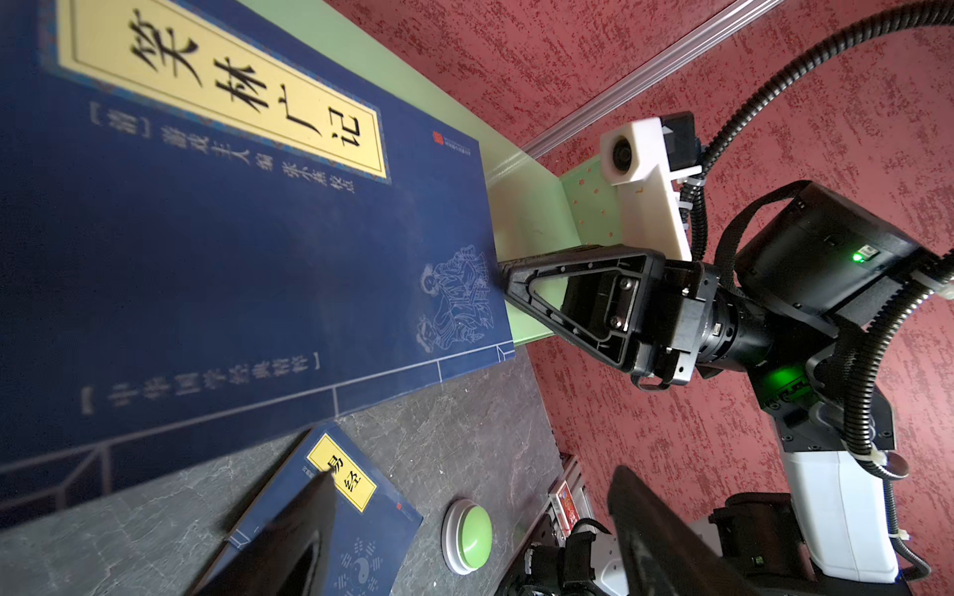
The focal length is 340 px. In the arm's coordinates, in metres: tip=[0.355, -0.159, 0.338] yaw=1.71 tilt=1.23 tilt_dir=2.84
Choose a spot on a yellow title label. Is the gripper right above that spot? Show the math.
Yellow title label: pixel (144, 46)
Going straight down, the gripper lands at: (164, 507)
Offset right in the image ≈ -0.105 m
Offset up in the image ≈ 0.094 m
Image right, in the arm's axes = (cos(yaw), sin(yaw)) = (cos(1.71), sin(1.71)) = (-0.139, 0.990)
Image up, in the arm's axes = (-sin(yaw), cos(yaw)) = (-0.990, -0.139)
Move = offset right × image right + offset up × image up = -0.105 × (-0.139, 0.990) + 0.094 × (-0.990, -0.139) = (-0.078, -0.117) m
Target = tip + move = (0.355, -0.159) + (-0.078, -0.117) = (0.277, -0.276) m
Distance to move = √((-0.078)² + (-0.117)²) = 0.141 m
Lined up (within 0.02 m)? 0.141 ≥ 0.02, so no
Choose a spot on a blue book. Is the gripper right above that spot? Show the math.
Blue book: pixel (250, 259)
Going straight down, the gripper lands at: (164, 507)
Offset right in the image ≈ -0.064 m (as if seen from straight overhead; perspective puts the point's pixel right of the landing spot)
Offset up in the image ≈ 0.053 m
Image right, in the arm's axes = (cos(yaw), sin(yaw)) = (cos(1.71), sin(1.71)) = (-0.139, 0.990)
Image up, in the arm's axes = (-sin(yaw), cos(yaw)) = (-0.990, -0.139)
Move = offset right × image right + offset up × image up = -0.064 × (-0.139, 0.990) + 0.053 × (-0.990, -0.139) = (-0.044, -0.071) m
Target = tip + move = (0.355, -0.159) + (-0.044, -0.071) = (0.311, -0.230) m
Distance to move = √((-0.044)² + (-0.071)²) = 0.084 m
Lined up (within 0.02 m)? 0.084 ≥ 0.02, so no
